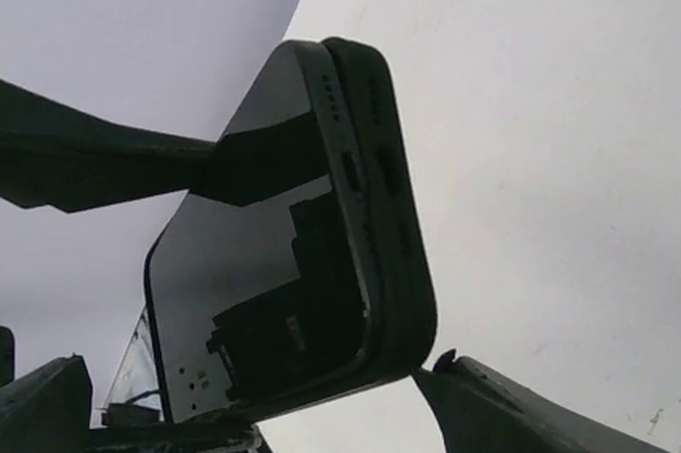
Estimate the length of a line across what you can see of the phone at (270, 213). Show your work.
True size ≈ 7.5 cm
Endpoints: (247, 94), (309, 403)
Size in the image = √((309 − 247)² + (403 − 94)²) = 315 px
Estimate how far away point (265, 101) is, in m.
0.142
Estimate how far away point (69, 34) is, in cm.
67.3
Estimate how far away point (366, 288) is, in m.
0.112
